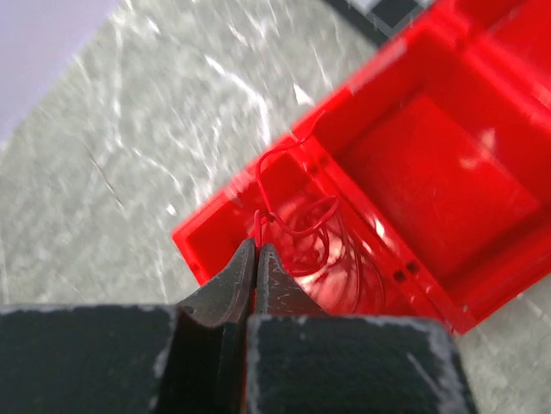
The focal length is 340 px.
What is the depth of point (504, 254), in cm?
23.5
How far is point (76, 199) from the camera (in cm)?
40.3
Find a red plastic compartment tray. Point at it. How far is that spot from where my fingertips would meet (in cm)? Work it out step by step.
Where the fingertips would meet: at (260, 249), depth ~ 14.9 cm
Red plastic compartment tray: at (431, 144), depth ~ 27.8 cm
Forward = object depth - fingertip depth = 27.8 - 14.9 = 12.9 cm
Right of the fingertips ~ 13.7 cm
Down from the fingertips ~ -7.1 cm
Straight-line distance = sqrt(forward**2 + right**2 + down**2) = sqrt(12.9**2 + 13.7**2 + (-7.1)**2) = 20.1 cm
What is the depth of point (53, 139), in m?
0.43
